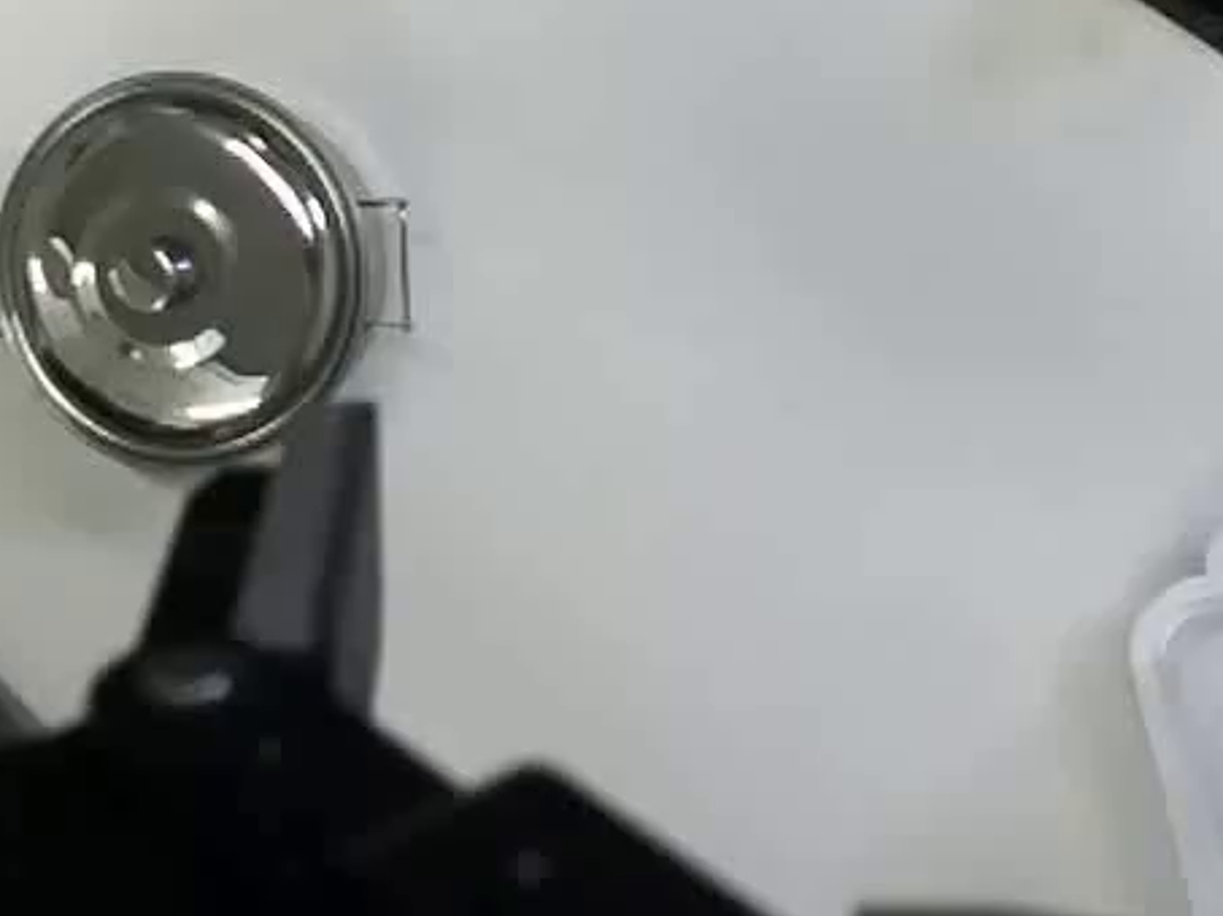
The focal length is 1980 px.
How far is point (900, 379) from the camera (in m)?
0.50
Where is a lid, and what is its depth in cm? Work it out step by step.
Location: (184, 274)
Edges: (35, 380), (322, 151)
Size in pixels = √((322 − 35)² + (380 − 151)²) = 367 px
True size ≈ 9.8 cm
Depth = focal length × true size ÷ size in pixels = 1980 × 9.8 ÷ 367 = 52.9 cm
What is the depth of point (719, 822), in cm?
51.1
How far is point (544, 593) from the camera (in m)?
0.52
